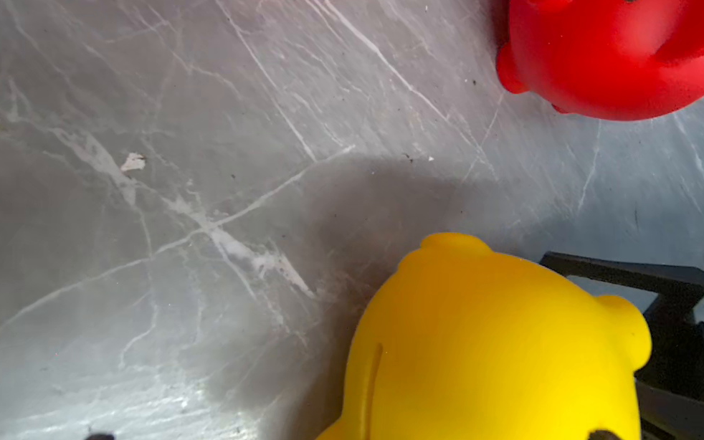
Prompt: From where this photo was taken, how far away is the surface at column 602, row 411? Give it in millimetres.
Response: Approximately 154 mm.

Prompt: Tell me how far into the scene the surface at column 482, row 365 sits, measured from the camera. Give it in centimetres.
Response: Looks like 15.1 cm.

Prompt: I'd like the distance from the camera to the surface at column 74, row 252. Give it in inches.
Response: Maybe 6.2 in.

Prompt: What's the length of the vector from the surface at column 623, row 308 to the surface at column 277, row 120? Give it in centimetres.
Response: Close to 15.1 cm.

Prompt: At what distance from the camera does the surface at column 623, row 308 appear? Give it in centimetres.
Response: The surface at column 623, row 308 sits about 18.6 cm away.

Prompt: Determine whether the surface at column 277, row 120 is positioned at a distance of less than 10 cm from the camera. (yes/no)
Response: No

